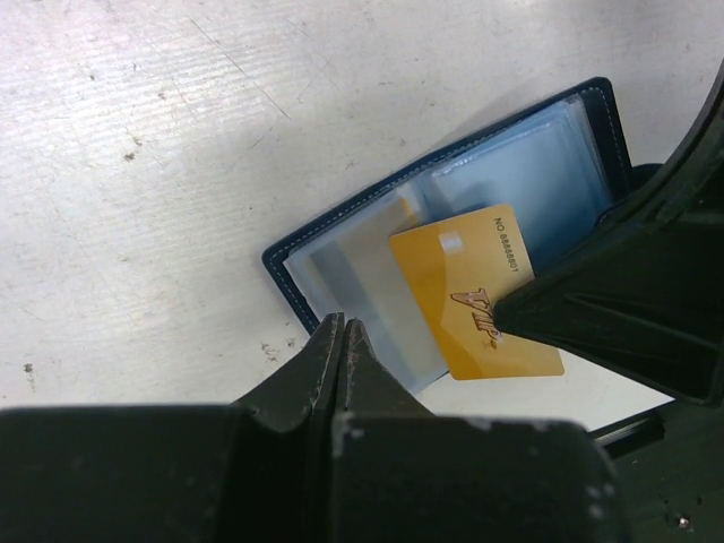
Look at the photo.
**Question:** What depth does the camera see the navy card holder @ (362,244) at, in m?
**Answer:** 0.198 m

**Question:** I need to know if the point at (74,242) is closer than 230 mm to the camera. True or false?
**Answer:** true

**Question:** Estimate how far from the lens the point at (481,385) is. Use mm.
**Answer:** 240 mm

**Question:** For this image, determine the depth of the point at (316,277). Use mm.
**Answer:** 198 mm

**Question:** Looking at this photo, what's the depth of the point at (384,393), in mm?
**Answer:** 84 mm

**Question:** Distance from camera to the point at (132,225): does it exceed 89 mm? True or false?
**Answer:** true

